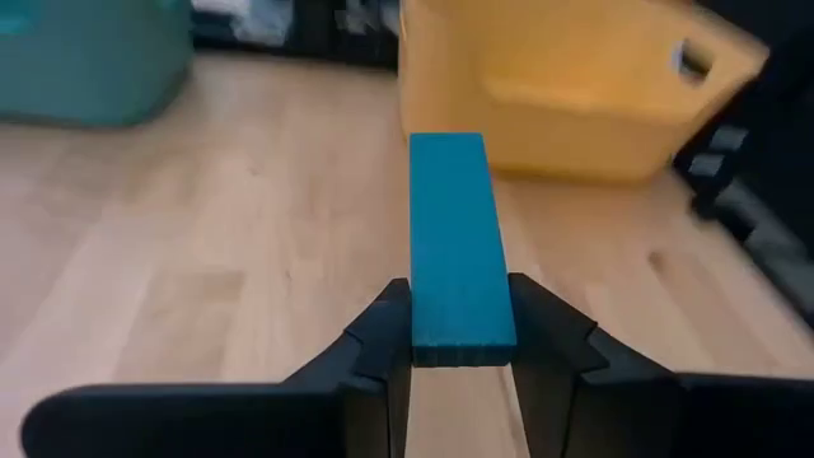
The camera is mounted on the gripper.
**What is the distance between the camera and the long flat blue block?
A) 8 inches B) 4 inches C) 2 inches**
B

**how wide the long flat blue block is? No need to be exact.**
1 inch.

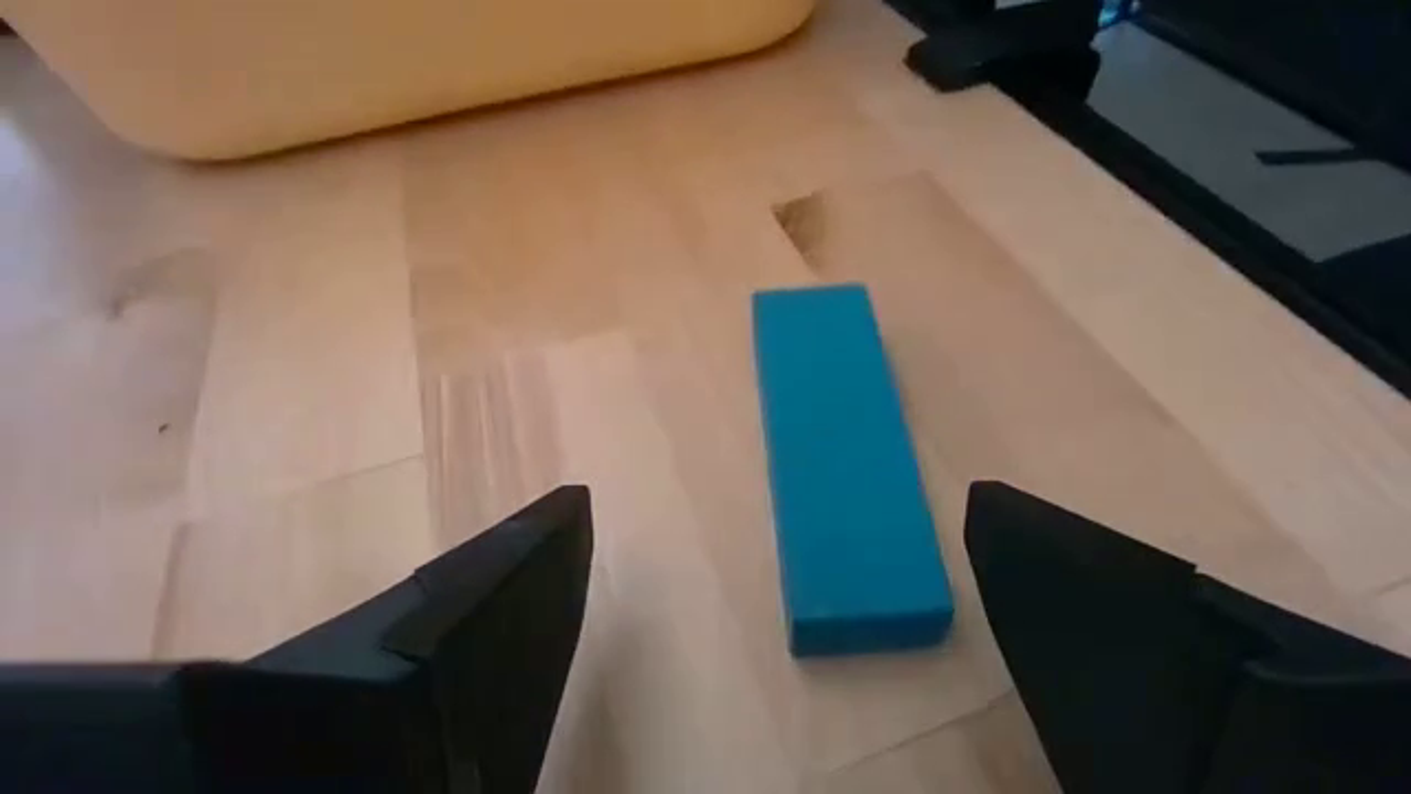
**What is the distance between the camera and the long blue block?
A) 2 inches B) 3 inches C) 1 inch D) 5 inches**
D

**how wide the long blue block is? No need to be exact.**
1 inch.

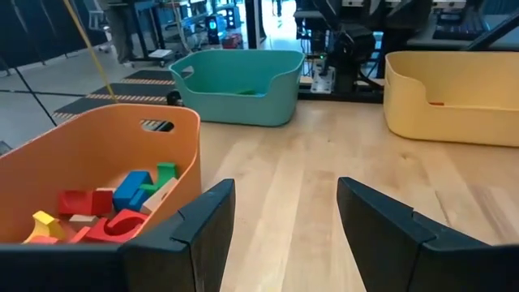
**What is the distance between the camera and the orange bin @ (x=96, y=154)?
A) 7 inches B) 3 inches C) 16 inches**
C

**how wide the teal bin @ (x=235, y=81) is?
A) 5 inches B) 10 inches C) 2 inches D) 1 inch**
B

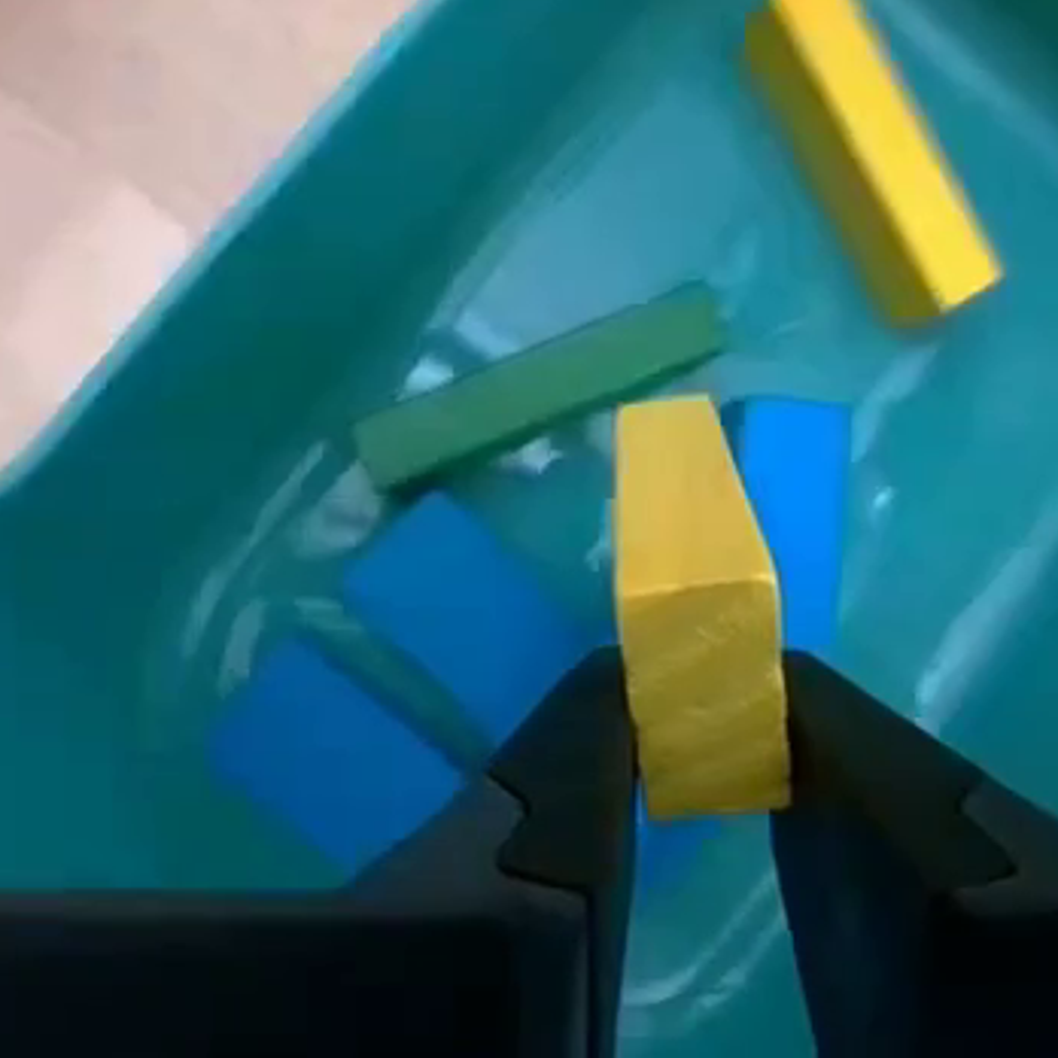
**What is the distance between the camera and the yellow block @ (x=697, y=621)?
A) 3 inches B) 2 inches**
A

